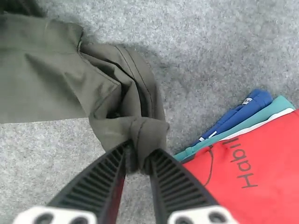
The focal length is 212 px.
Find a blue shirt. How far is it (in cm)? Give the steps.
Pixel: (243, 114)
Edge pixels: (198, 139), (268, 92)
Span in pixels = √((268 − 198)² + (139 − 92)²) = 84 px
True span ≈ 10.1 cm
Depth = focal length × true span ÷ span in pixels = 212 × 10.1 ÷ 84 = 25.5 cm
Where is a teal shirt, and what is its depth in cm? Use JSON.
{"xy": [275, 105], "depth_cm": 25.3}
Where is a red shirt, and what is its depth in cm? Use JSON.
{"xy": [261, 187], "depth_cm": 22.3}
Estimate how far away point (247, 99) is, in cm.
26.6
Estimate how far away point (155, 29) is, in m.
0.249
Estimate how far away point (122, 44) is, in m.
0.248
